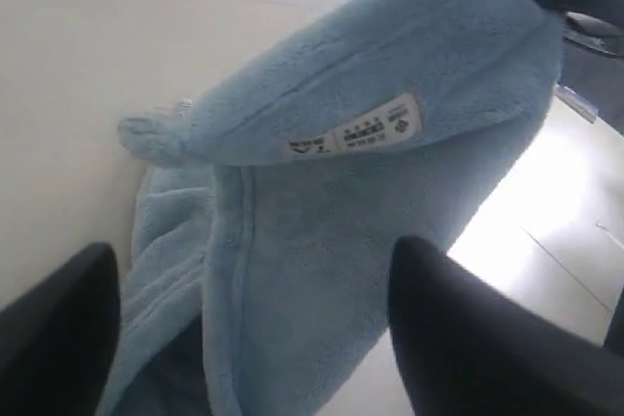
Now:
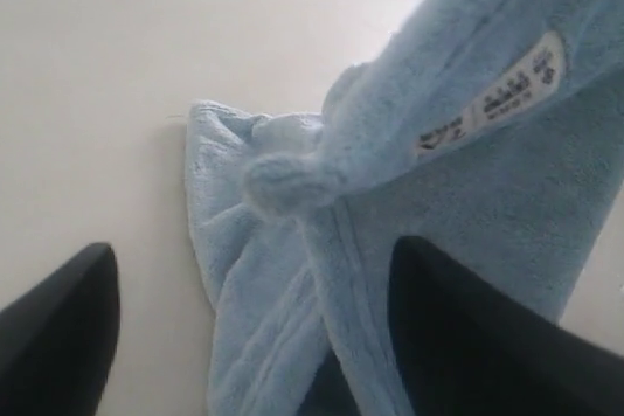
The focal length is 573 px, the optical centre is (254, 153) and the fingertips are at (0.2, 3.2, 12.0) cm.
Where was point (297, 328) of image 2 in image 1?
[192, 280]
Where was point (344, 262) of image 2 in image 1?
[238, 228]
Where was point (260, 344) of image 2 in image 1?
[156, 287]
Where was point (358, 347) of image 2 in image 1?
[222, 296]
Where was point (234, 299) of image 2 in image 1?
[153, 259]
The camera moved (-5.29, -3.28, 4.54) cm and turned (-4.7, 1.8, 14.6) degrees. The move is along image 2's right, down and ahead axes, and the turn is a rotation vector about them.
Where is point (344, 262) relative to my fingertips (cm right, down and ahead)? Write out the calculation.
Match in image 1: (238, 228)
Lens distortion: small
With the camera's turn undone = (238, 228) rotated by (4.7, -1.8, -14.6) degrees = (234, 185)
Shift in x = 234 - 344 = -110 px
Pixels from centre = 234 - 254 = -20 px
Depth = (focal length * move right - pixels from centre * move ahead) / shift = (573 * (-5.29) - (-20) * 4.54) / (-110) = (-3031.17 - (-90.8)) / (-110) = -2940.37 / (-110) = 26.7 cm
Right of the camera = (x - centre x) * depth / focal length = (344 - 254) * 26.7 / 573 = 4.2 cm
Down from the camera = (y - centre y) * depth / focal length = (262 - 153) * 26.7 / 573 = 5.1 cm
From the fingertips = (right, down, depth) - fingertips = (4.2, 5.1, 26.7) - (0.2, 3.2, 12.0) = (4.0, 1.9, 14.7) cm
Between the fingers? no
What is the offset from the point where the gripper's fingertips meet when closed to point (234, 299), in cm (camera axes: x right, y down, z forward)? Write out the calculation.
Match in image 1: (153, 259)
Lens distortion: small
With the camera's turn undone = (153, 259) rotated by (4.7, -1.8, -14.6) degrees = (160, 236)
Shift in x = 160 - 234 = -74 px
Pixels from centre = 160 - 254 = -94 px
Depth = (focal length * move right - pixels from centre * move ahead) / shift = (573 * (-5.29) - (-94) * 4.54) / (-74) = (-3031.17 - (-426.76)) / (-74) = -2604.41 / (-74) = 35.2 cm
Right of the camera = (x - centre x) * depth / focal length = (234 - 254) * 35.2 / 573 = -1.2 cm
Down from the camera = (y - centre y) * depth / focal length = (299 - 153) * 35.2 / 573 = 9.0 cm
From the fingertips = (right, down, depth) - fingertips = (-1.2, 9.0, 35.2) - (0.2, 3.2, 12.0) = (-1.4, 5.8, 23.2) cm
Between the fingers? no
